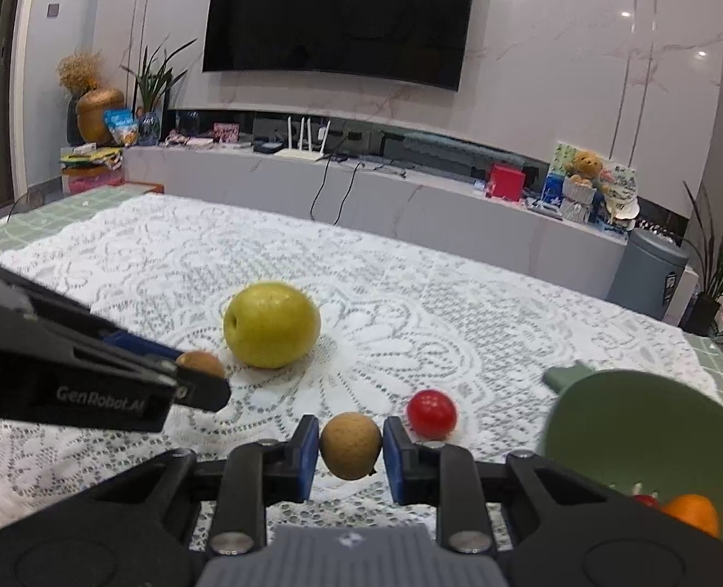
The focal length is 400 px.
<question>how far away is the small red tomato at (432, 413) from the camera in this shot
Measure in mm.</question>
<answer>232 mm</answer>
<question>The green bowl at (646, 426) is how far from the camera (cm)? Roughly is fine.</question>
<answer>19 cm</answer>
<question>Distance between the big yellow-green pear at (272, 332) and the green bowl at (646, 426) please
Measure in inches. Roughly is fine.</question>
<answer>9 in</answer>
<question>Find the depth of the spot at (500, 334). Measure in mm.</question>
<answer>368 mm</answer>
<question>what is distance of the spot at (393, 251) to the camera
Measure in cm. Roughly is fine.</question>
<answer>51 cm</answer>
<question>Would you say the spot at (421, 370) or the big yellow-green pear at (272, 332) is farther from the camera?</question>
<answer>the spot at (421, 370)</answer>
